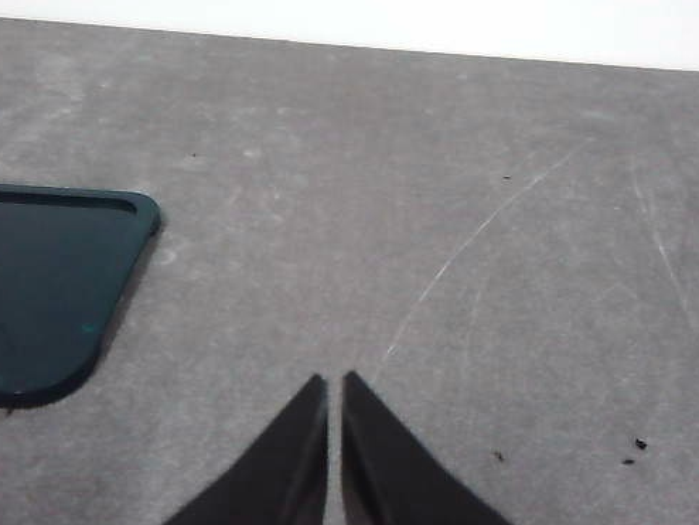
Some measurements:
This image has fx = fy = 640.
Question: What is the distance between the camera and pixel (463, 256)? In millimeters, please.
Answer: About 373 mm.

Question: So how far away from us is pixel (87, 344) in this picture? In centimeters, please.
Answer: About 27.7 cm.

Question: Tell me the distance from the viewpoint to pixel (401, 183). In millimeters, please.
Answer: About 439 mm.

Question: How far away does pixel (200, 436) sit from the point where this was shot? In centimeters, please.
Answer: About 25.3 cm.

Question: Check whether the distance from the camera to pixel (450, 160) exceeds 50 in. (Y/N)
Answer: N.

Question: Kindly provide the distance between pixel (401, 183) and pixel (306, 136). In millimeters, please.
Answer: About 93 mm.

